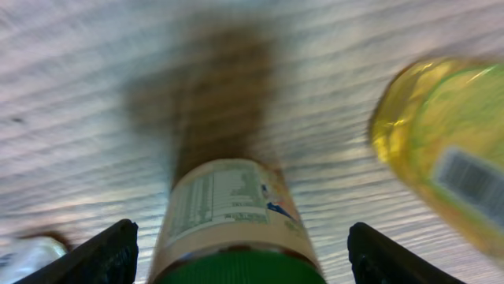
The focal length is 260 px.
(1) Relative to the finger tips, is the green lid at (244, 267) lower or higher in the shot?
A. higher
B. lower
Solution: B
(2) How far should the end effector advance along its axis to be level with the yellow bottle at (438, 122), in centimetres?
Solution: 2.0cm
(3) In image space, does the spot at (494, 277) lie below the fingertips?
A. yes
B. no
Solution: A
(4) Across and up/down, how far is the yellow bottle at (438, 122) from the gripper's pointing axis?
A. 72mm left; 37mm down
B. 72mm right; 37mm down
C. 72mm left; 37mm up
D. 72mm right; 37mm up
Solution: D
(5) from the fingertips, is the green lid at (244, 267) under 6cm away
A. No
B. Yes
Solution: B
